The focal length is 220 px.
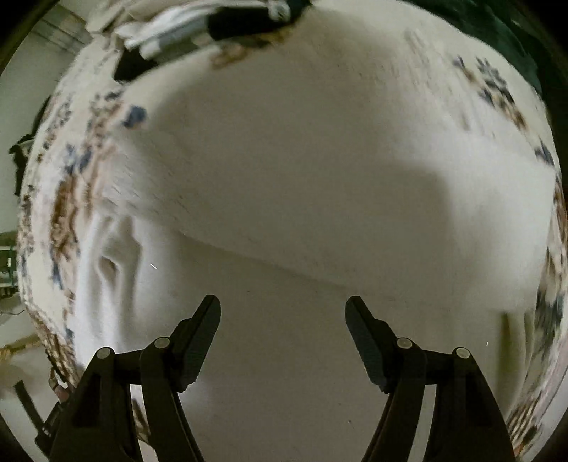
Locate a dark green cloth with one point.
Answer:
[497,32]

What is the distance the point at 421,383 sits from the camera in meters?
0.046

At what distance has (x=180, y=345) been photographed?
0.065 meters

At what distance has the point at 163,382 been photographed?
4.8cm
